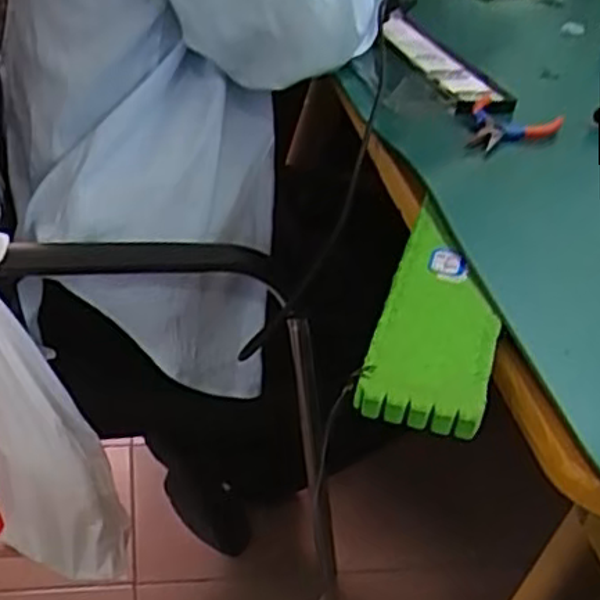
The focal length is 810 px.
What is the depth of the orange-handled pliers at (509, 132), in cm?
64.7
